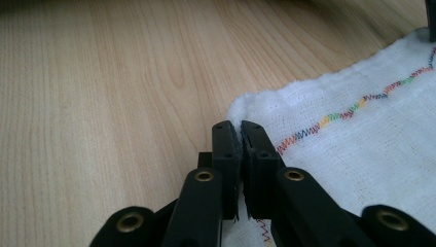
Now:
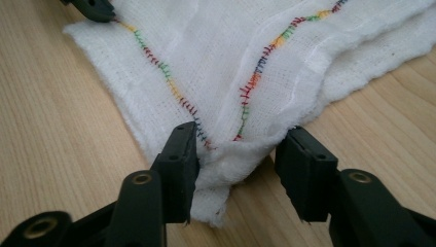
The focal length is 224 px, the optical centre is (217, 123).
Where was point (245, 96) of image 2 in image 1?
moved
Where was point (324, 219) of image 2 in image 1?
on the gripper
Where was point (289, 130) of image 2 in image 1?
on the gripper
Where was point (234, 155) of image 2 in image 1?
moved
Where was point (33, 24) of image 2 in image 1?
out of view
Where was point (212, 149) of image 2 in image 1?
moved
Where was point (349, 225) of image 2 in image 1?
on the gripper
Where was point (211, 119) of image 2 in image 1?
moved
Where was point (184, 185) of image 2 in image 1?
on the gripper
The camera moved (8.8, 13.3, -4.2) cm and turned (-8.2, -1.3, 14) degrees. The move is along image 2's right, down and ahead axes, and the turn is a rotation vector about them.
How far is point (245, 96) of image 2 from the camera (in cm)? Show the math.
In image 1: it moved, so can't triangulate
Depth ≈ 10.0 cm
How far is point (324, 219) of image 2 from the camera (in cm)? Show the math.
In image 1: it moves with the camera, so can't triangulate
Depth ≈ 7.2 cm
